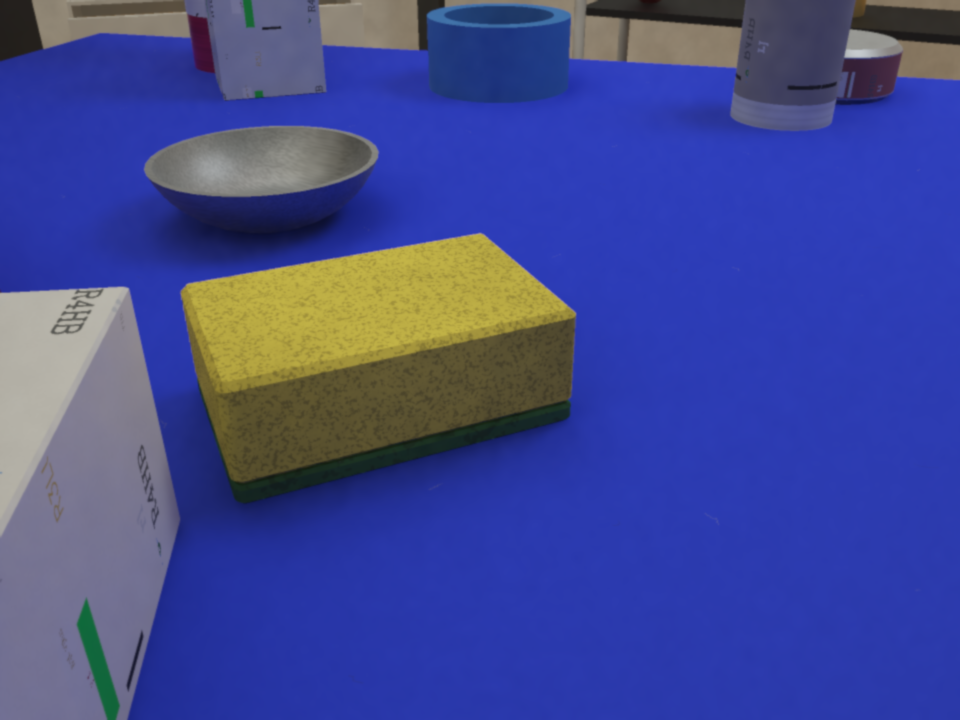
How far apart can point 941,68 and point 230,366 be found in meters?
3.670

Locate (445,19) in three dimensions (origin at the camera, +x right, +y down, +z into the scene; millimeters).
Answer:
(-23, -229, 601)

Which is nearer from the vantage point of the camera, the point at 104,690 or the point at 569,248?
the point at 104,690

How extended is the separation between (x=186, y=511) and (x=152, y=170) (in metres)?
0.213

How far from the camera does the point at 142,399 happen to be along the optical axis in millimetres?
203

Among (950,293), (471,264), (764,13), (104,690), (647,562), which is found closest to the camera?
(104,690)

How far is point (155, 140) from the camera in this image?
1.726ft

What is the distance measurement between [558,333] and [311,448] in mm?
75

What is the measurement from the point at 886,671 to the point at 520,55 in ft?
1.574

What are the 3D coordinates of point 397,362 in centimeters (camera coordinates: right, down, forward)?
(-2.2, 0.1, 23.5)

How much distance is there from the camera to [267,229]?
387 millimetres

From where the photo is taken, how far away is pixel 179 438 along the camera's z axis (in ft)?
0.864

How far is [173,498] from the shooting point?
225mm

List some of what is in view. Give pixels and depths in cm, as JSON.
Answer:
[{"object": "bowl", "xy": [263, 172], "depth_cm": 44.6}, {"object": "sponge", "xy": [374, 361], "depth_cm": 23.2}]

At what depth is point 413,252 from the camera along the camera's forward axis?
0.944ft

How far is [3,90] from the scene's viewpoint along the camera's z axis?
633mm

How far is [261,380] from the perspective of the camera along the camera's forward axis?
0.222 metres

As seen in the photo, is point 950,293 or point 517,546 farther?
point 950,293
